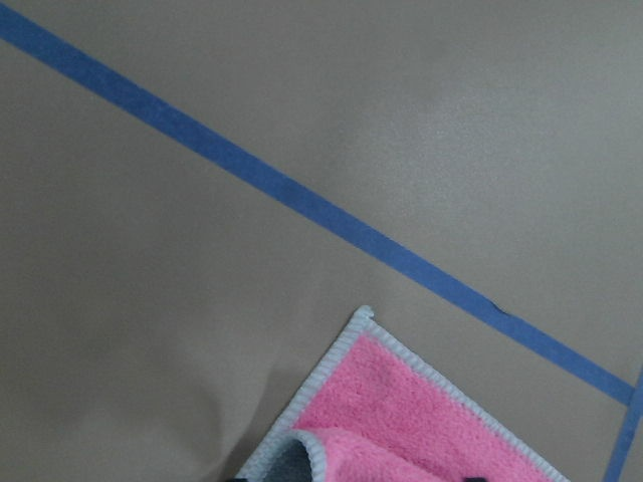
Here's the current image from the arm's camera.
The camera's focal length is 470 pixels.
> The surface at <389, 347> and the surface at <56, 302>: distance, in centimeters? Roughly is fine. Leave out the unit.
12
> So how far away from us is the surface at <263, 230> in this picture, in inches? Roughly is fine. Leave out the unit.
7
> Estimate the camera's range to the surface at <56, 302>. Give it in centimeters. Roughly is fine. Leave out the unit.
16
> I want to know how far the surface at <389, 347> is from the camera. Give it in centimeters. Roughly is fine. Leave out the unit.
19
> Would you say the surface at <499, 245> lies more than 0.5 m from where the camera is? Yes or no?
No.
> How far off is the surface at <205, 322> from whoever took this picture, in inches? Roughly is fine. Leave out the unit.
7
